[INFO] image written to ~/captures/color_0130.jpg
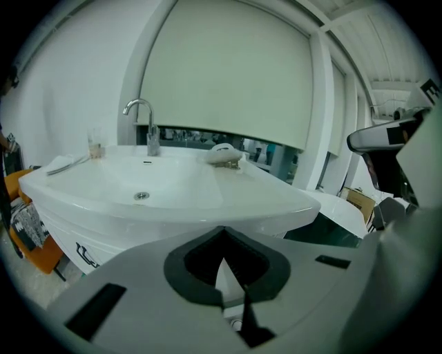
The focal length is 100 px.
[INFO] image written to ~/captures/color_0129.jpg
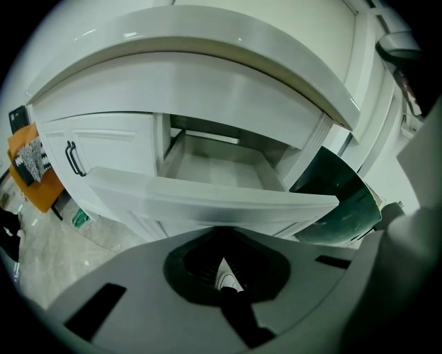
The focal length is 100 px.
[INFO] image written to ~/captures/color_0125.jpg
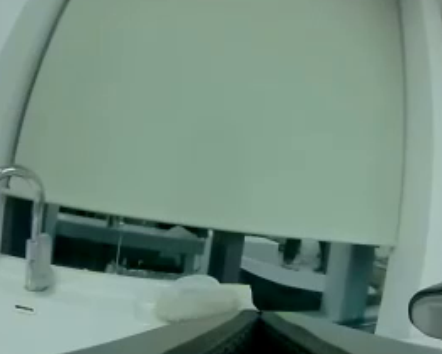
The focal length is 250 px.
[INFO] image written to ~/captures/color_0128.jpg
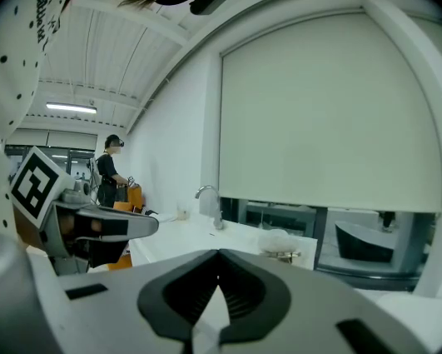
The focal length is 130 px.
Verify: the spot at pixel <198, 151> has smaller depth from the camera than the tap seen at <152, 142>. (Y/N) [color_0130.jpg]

N

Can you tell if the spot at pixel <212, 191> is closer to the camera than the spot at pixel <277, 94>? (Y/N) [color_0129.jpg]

Y

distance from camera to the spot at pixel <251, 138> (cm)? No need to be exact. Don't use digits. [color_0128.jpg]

eighty-eight centimetres

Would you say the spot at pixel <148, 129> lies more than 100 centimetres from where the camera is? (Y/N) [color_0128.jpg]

Y

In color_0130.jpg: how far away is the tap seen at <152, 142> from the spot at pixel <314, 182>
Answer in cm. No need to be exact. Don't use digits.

one hundred forty-three centimetres

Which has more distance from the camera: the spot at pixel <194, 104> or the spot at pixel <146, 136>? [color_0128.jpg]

the spot at pixel <146, 136>

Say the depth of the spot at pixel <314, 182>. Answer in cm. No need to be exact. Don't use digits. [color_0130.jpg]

ninety-one centimetres

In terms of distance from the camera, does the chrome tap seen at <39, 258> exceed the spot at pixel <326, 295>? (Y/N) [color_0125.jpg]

N

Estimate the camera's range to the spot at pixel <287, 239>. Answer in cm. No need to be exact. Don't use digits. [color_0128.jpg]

forty centimetres

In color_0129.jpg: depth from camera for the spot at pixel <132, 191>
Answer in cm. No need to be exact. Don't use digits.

seven centimetres

